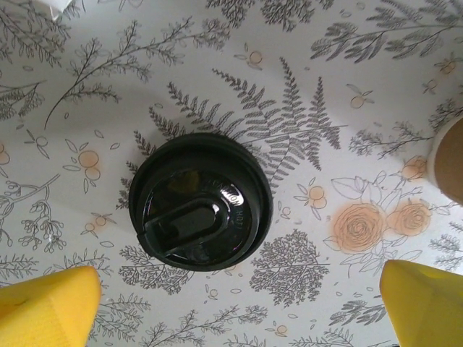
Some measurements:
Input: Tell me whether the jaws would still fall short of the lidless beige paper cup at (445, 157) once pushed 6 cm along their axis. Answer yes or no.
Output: yes
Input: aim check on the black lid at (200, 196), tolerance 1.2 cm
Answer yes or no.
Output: no
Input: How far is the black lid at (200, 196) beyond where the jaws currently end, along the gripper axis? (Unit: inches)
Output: 2.6 in
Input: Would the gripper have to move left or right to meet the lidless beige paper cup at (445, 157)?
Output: right
